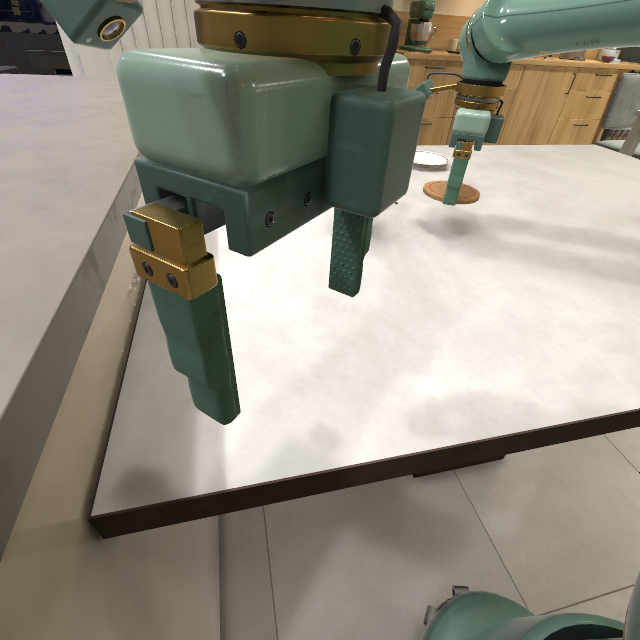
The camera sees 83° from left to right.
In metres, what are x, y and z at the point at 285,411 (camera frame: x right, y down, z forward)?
(-0.032, 0.085, 0.337)

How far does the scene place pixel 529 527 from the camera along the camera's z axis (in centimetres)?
103.3

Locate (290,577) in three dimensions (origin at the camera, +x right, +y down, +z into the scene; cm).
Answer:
(-7.4, 64.8, 91.0)

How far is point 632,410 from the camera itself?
36.0 centimetres

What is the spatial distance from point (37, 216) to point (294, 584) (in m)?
0.967

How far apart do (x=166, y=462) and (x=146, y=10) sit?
2.247 meters

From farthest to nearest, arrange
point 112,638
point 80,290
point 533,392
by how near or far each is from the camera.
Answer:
point 533,392
point 112,638
point 80,290

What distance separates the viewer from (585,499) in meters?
1.104

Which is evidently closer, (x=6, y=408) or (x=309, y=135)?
(x=309, y=135)

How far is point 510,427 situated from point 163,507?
0.305 m

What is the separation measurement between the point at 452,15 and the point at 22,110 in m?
4.158

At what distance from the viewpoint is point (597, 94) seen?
3.617 m

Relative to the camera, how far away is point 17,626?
18.0 cm

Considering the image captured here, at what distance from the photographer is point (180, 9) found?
5.724 feet

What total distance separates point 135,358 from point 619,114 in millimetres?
3766

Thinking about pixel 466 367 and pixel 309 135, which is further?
pixel 466 367

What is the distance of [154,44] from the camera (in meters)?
1.803

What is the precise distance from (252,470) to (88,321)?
0.549ft

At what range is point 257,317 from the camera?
441mm

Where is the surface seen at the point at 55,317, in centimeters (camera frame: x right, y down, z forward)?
(-15.7, -0.1, 21.4)

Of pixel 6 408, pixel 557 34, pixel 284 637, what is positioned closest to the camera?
pixel 6 408

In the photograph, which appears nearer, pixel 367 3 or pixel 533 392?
pixel 367 3

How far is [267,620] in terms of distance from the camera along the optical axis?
0.843 meters
